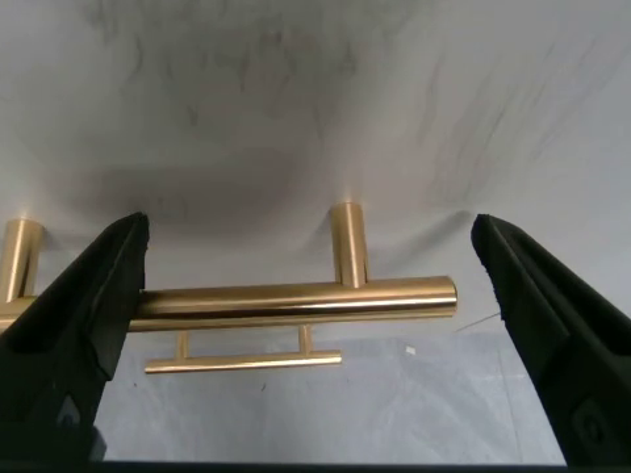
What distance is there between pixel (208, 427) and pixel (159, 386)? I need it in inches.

Around 3.0 inches.

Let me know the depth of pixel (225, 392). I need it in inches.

Estimated at 19.9 inches.

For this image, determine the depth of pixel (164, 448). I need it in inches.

Looks like 18.8 inches.

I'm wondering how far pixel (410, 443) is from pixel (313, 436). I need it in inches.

roughly 4.4 inches

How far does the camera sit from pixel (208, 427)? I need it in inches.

19.3 inches.

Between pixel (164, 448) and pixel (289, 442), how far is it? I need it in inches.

Around 5.6 inches, point to point.

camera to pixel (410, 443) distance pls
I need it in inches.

Approximately 19.7 inches.

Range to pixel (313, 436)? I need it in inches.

Roughly 19.5 inches from the viewpoint.

